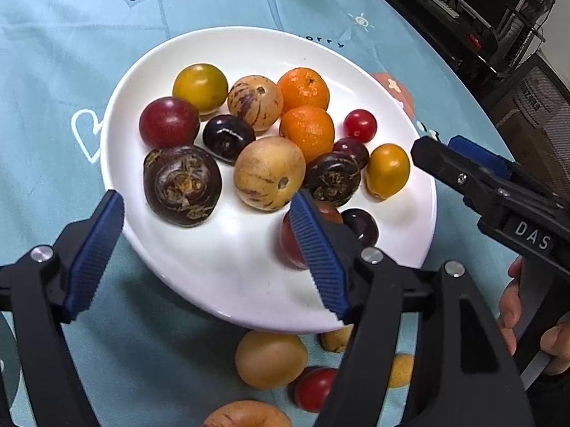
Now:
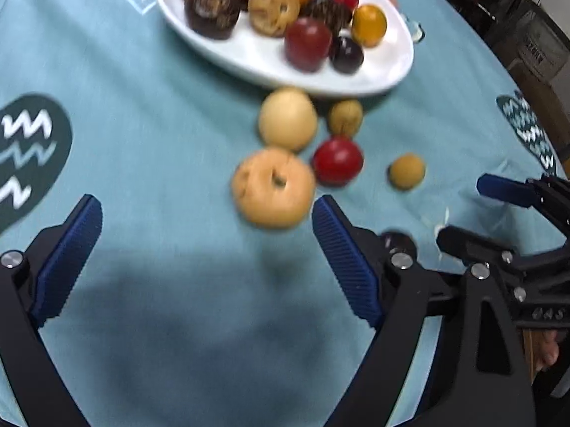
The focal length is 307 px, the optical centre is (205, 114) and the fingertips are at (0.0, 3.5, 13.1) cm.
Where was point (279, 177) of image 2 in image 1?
out of view
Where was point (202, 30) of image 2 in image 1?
[166, 215]
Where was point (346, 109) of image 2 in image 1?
[344, 335]
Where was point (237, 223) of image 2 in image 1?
out of view
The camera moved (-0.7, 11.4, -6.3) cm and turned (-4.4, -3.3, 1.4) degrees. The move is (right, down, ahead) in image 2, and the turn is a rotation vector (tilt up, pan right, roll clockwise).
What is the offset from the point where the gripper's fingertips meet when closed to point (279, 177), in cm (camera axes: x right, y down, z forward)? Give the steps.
In image 1: out of view, so can't triangulate
Depth by eye ≈ 15.6 cm
Right of the camera ≈ 3.9 cm
Down from the camera ≈ 3.3 cm
From the fingertips = (right, down, depth) - fingertips = (3.9, 3.3, 15.6) - (0.0, 3.5, 13.1) = (3.9, -0.2, 2.5) cm
Would closing now pinch that exact spot? no
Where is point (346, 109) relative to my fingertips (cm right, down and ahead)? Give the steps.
In image 1: (344, 335)
Lens distortion: too large to triangulate
Depth by eye ≈ 19.4 cm
Right of the camera ≈ 9.6 cm
Down from the camera ≈ -0.4 cm
From the fingertips = (right, down, depth) - fingertips = (9.6, -0.4, 19.4) - (0.0, 3.5, 13.1) = (9.6, -3.9, 6.3) cm
Would closing now pinch that exact spot? no
